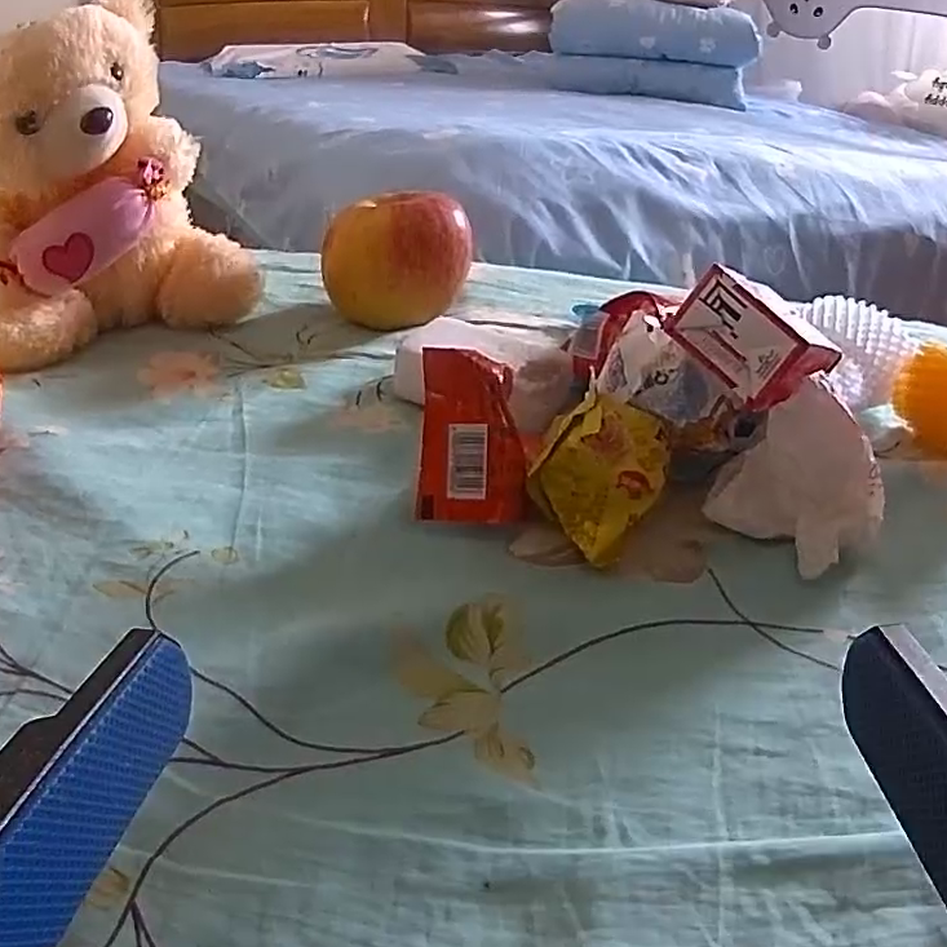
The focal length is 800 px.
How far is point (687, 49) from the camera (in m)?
1.78
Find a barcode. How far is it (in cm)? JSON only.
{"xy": [465, 438], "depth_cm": 30.8}
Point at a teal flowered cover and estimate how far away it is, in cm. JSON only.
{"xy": [516, 899], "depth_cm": 17.0}
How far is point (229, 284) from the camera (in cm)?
45.8
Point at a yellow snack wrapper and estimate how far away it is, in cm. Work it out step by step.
Position in the image: (601, 461)
Opposite edges: (557, 523), (643, 412)
Span in the image = sqrt((643 - 557)**2 + (523 - 412)**2) = 140 px
True span ~ 5.4 cm
Depth = focal length * true span / span in the image = 800 * 5.4 / 140 = 30.9 cm
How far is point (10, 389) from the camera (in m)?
0.38
